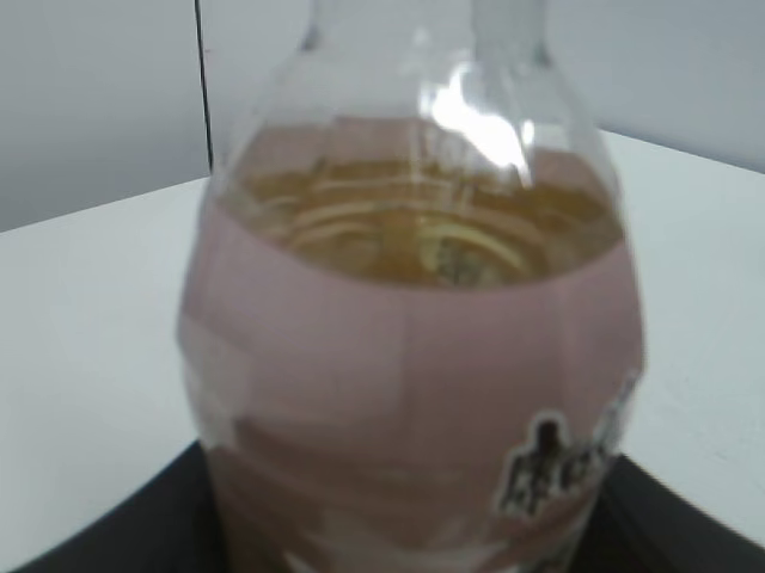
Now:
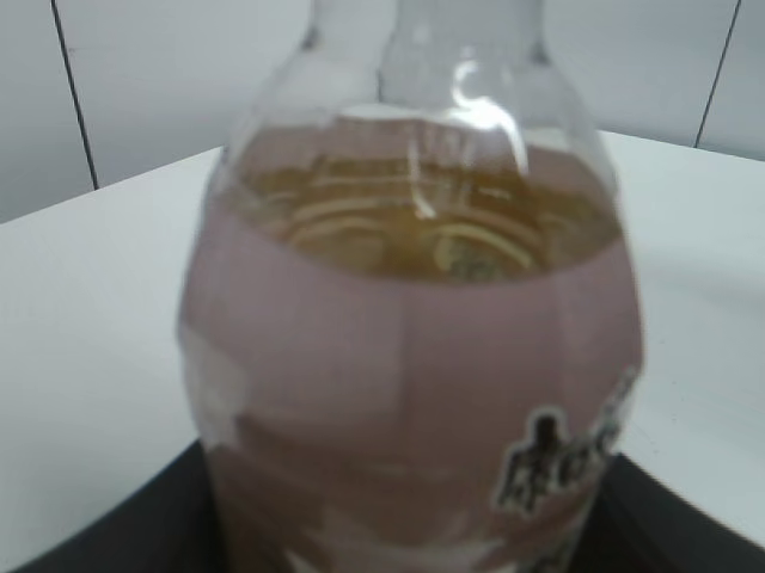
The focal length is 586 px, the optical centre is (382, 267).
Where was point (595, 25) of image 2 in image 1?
[731, 54]
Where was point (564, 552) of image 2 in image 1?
on the gripper
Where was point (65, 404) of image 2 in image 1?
[179, 370]
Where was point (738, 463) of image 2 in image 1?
out of view
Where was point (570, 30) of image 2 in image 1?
[702, 57]
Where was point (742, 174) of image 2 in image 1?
out of view
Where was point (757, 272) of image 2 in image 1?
out of view
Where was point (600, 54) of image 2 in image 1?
[733, 84]
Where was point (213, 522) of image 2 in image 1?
on the gripper
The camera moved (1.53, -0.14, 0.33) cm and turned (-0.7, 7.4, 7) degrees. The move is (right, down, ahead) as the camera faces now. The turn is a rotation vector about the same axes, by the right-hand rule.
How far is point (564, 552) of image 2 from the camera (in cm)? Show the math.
In image 1: it moves with the camera, so can't triangulate
Estimated depth ≈ 9.6 cm
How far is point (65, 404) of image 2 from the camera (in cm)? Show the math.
In image 1: (179, 370)
Lens distortion: small
Corrected for the turn = (179, 370) rotated by (0.7, -7.4, -7) degrees = (105, 398)
Shift in x = 105 − 65 = 40 px
Pixels from centre = 105 − 382 = -277 px
Depth = (focal length × move right − pixels from centre × move ahead) ÷ shift = (586 × 1.53 − (-277) × 0.33) ÷ 40 = (896.58 − (-91.41)) ÷ 40 = 987.99 ÷ 40 = 24.7 cm
